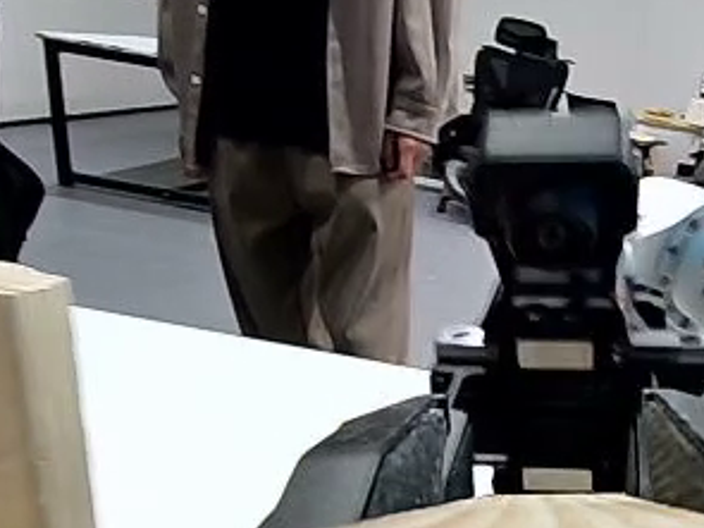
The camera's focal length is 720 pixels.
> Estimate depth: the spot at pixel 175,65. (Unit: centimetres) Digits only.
116.0
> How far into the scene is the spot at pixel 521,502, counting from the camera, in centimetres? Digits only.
7.2
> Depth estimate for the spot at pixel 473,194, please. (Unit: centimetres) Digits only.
19.3
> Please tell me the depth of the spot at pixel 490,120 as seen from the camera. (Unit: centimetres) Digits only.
19.9
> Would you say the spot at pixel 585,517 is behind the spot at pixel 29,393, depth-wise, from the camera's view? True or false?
false
